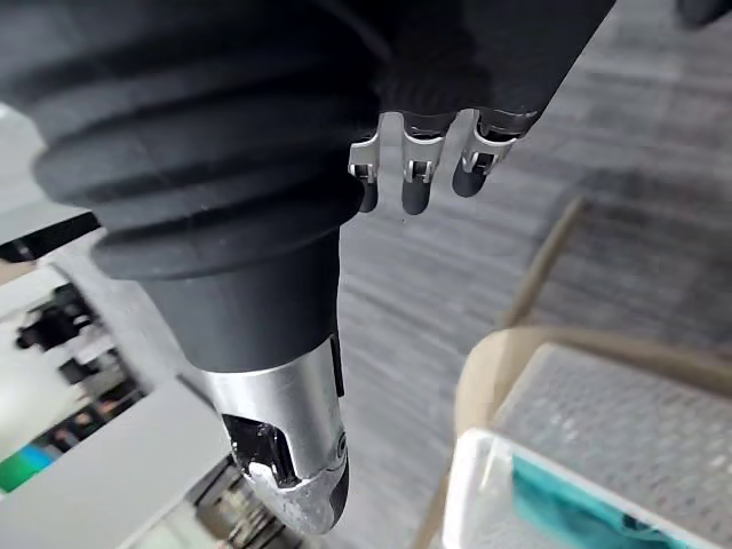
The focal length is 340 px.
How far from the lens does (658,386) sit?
308mm

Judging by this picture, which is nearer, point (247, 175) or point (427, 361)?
point (247, 175)

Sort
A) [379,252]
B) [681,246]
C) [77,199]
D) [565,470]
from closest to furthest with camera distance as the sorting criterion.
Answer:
[77,199]
[565,470]
[681,246]
[379,252]

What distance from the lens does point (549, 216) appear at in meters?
0.651

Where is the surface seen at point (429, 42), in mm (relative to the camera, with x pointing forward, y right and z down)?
(59, 12, -41)

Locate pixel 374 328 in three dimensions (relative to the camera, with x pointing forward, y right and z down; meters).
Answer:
(1.113, 0.055, 0.138)

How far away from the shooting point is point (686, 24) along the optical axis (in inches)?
17.27

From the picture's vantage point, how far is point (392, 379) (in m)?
1.185

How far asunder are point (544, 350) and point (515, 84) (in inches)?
12.81

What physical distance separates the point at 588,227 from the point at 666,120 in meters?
0.186

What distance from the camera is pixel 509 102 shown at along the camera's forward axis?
10.4 centimetres

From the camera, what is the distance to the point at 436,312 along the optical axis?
926 millimetres

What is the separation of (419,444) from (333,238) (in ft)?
4.482

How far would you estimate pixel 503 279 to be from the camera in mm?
767

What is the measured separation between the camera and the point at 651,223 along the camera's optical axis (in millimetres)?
566

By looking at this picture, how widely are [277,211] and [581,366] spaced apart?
37.0 cm

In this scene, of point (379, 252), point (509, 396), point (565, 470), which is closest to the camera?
point (565, 470)

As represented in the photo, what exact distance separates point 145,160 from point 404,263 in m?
0.878

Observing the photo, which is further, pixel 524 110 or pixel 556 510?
pixel 556 510

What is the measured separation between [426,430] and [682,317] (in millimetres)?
822

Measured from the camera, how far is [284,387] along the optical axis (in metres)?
0.061

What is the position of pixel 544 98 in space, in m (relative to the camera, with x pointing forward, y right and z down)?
(0.109, 0.059, -0.059)
